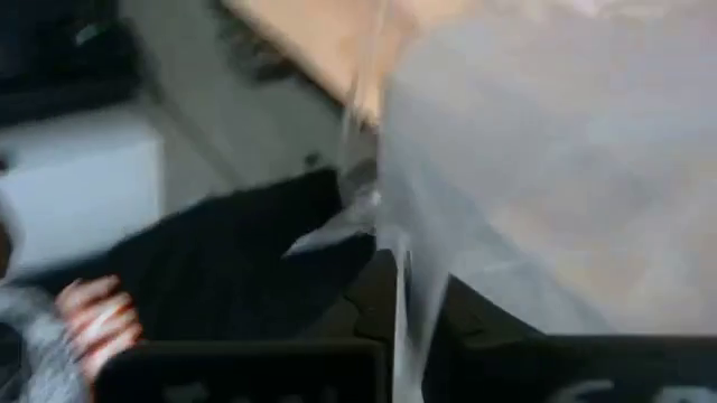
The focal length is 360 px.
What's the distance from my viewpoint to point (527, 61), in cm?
Its depth is about 25.2 cm.
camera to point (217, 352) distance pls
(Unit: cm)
It's roughly 3.3 cm from the lens.
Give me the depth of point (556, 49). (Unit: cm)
Close to 24.4 cm.
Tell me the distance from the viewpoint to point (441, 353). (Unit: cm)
Roughly 6.6 cm from the viewpoint.
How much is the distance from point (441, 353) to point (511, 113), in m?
About 0.227 m apart.
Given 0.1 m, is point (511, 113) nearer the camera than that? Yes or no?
no
